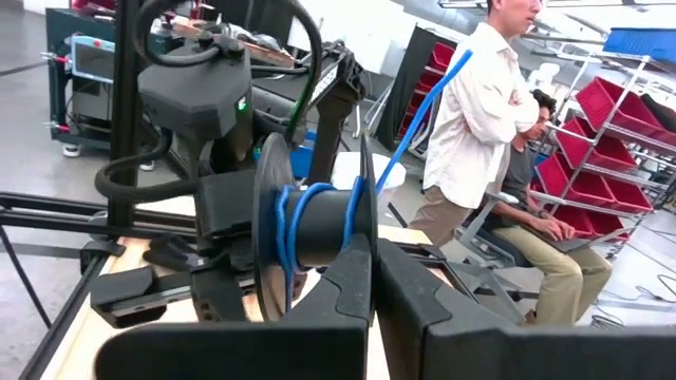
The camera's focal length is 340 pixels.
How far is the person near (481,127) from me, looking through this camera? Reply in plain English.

The person near (481,127) is at a depth of 1.216 m.

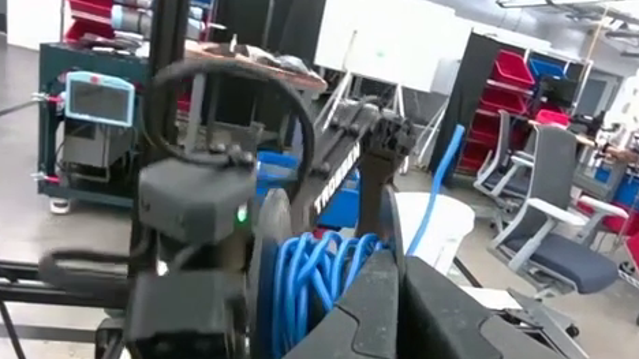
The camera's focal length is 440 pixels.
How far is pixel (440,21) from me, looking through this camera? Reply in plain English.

Pixel (440,21) is at a depth of 4.805 m.

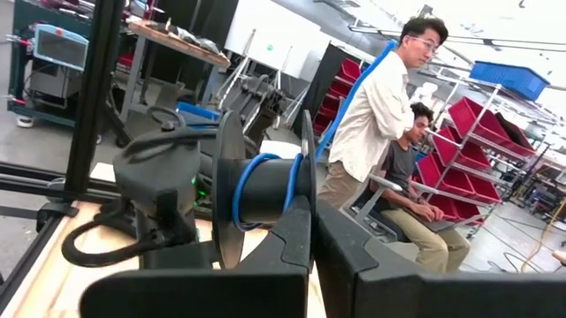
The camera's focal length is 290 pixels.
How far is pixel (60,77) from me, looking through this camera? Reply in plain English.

Pixel (60,77) is at a depth of 2.108 m.

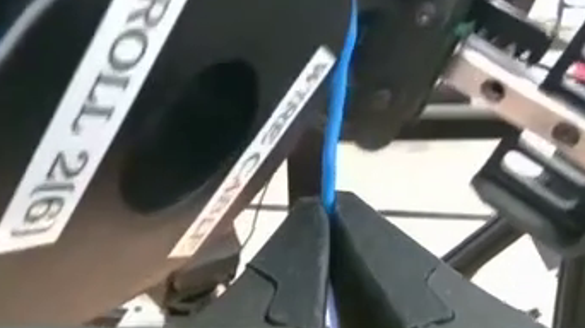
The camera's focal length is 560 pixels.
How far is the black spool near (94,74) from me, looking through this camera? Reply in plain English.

The black spool near (94,74) is at a depth of 0.056 m.

